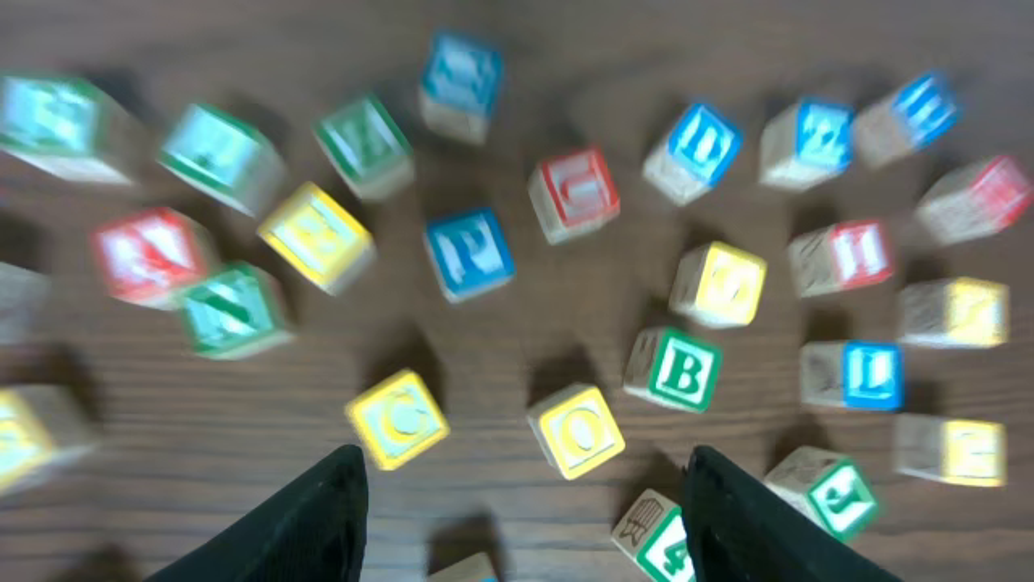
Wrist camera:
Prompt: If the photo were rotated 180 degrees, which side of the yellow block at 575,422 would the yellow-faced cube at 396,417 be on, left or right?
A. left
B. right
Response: B

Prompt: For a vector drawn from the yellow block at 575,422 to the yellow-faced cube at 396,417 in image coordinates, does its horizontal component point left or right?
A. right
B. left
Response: B

